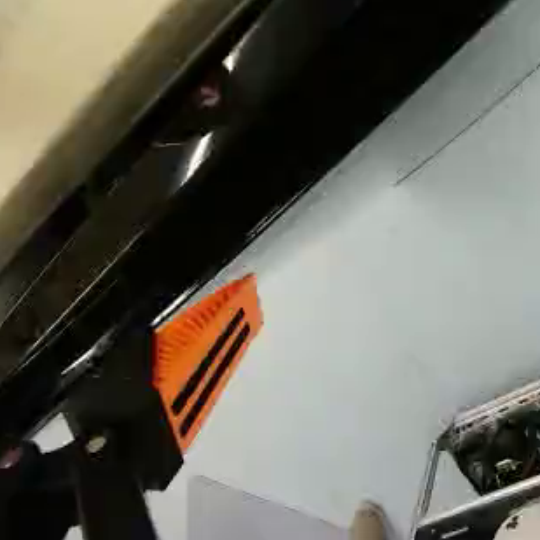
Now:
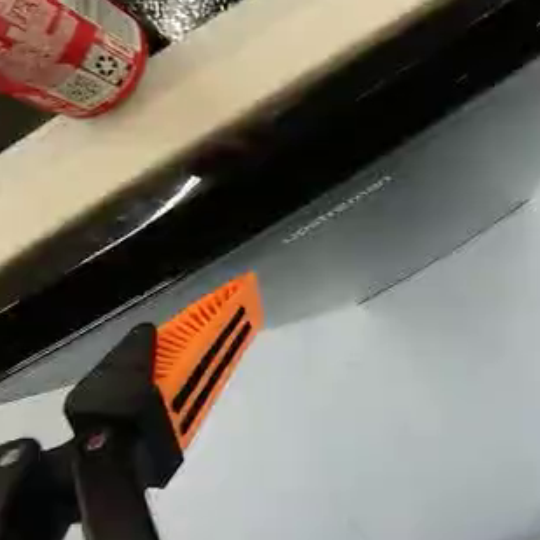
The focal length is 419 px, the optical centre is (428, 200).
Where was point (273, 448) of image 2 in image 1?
[333, 301]
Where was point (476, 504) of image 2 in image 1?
[517, 336]
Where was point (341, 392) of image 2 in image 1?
[385, 253]
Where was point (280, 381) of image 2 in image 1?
[327, 248]
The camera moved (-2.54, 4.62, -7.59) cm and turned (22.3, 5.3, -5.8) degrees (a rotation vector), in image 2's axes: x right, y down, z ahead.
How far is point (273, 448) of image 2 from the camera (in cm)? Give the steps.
In image 1: (333, 301)
Lens distortion: small
Without the rotation = (333, 301) rotated by (-22.3, -5.3, 5.8) degrees = (246, 493)
Shift in y = 493 - 448 = 45 px
Pixels from centre = 493 - 200 = 293 px
Depth = (focal length * move down - pixels from centre * move ahead) / shift = (419 * 4.62 - 293 * (-7.59)) / 45 = (1935.78 - (-2223.87)) / 45 = 4159.65 / 45 = 92.4 cm
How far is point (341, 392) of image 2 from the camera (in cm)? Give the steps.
In image 1: (385, 253)
Lens distortion: small
Without the rotation = (385, 253) rotated by (-22.3, -5.3, 5.8) degrees = (321, 431)
Shift in y = 431 - 392 = 39 px
Pixels from centre = 431 - 200 = 231 px
Depth = (focal length * move down - pixels from centre * move ahead) / shift = (419 * 4.62 - 231 * (-7.59)) / 39 = (1935.78 - (-1753.29)) / 39 = 3689.07 / 39 = 94.6 cm
